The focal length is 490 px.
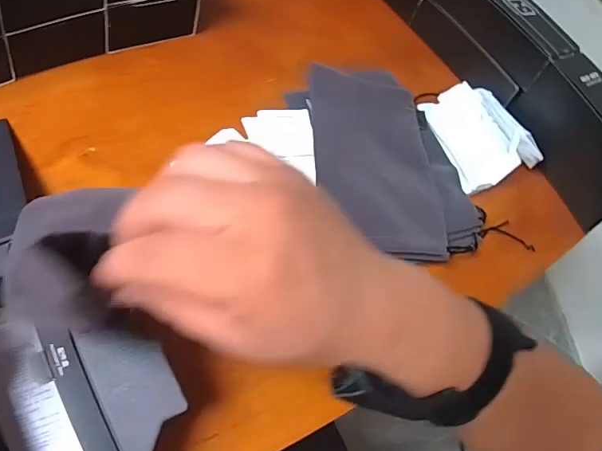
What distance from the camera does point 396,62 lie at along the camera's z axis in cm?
56.9

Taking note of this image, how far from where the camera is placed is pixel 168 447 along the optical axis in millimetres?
304

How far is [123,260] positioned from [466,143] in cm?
42.0

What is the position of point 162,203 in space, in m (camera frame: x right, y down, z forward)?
(-0.055, -0.009, 0.189)

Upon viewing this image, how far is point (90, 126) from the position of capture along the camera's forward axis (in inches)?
16.35

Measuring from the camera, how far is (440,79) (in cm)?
57.2

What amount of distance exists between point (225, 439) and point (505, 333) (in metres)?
0.198

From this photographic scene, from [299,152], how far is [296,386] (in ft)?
0.677

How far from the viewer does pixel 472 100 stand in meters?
0.540

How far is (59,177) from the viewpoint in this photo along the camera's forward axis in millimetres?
381

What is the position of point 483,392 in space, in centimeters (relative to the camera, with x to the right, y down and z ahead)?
(10.3, 9.0, 24.7)

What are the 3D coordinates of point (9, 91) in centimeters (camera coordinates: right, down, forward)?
(-28.6, -13.7, 41.2)

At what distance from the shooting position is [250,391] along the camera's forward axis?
34.8 centimetres

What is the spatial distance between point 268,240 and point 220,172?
0.039m

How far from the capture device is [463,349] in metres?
0.234

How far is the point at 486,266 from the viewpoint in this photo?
0.464 meters

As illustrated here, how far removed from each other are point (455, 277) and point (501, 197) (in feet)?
0.400
